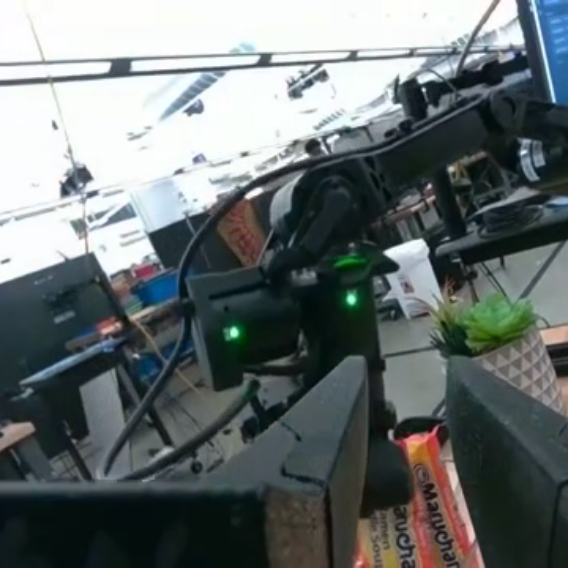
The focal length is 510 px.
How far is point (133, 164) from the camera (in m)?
4.50
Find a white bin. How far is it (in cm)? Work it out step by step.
Location: (414, 281)
Opposite edges: (401, 245), (420, 315)
Span in the image = sqrt((420 - 401)^2 + (315 - 245)^2) = 73 px
Physical span: about 63.0 cm
Depth = focal length * physical span / span in the image = 510 * 63.0 / 73 = 440.1 cm
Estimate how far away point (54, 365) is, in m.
2.94
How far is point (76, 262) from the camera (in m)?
3.04
